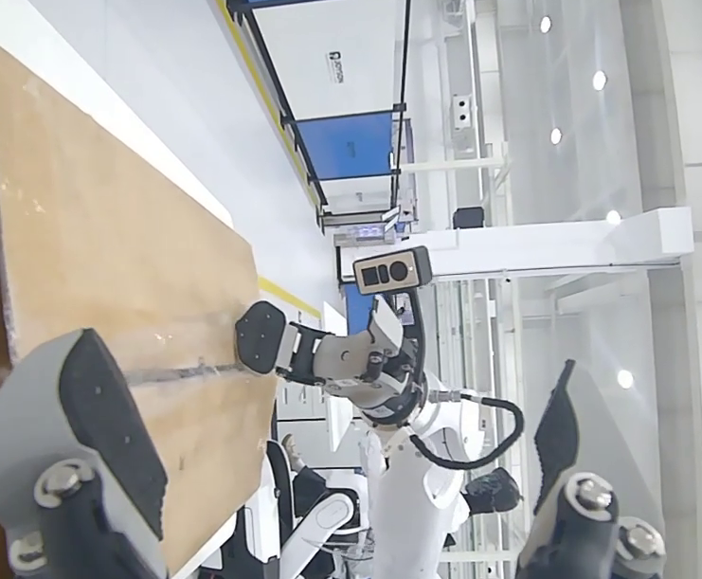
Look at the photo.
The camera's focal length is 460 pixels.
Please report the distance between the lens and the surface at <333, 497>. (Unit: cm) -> 194.9 cm.
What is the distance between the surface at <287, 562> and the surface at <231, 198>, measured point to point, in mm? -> 2082 mm.
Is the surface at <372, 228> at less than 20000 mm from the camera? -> Yes.
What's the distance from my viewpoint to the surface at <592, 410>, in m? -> 0.095 m.
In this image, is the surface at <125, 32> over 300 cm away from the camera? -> No.
